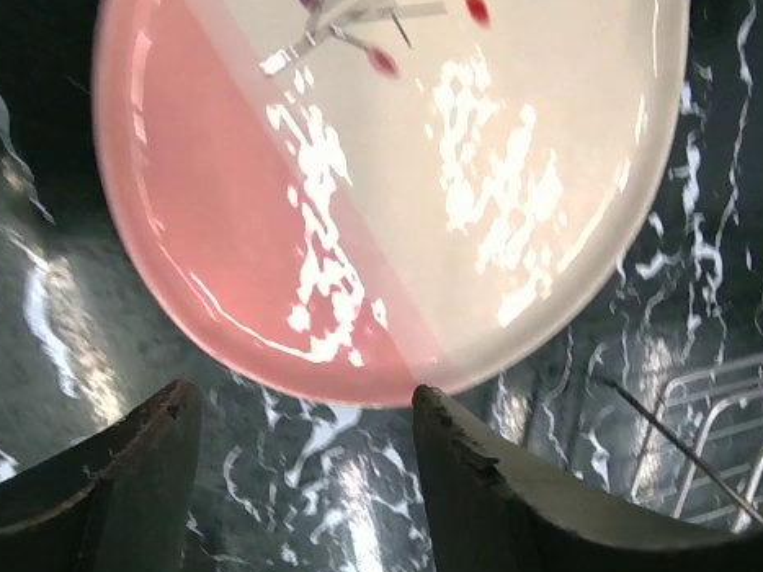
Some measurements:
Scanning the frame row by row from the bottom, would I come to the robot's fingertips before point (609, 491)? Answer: No.
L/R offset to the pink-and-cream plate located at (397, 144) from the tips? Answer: I'd say 2.8 cm right.
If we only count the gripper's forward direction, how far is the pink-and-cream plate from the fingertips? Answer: 10.1 cm more.
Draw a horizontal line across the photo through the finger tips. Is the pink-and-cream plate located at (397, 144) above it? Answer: Yes.
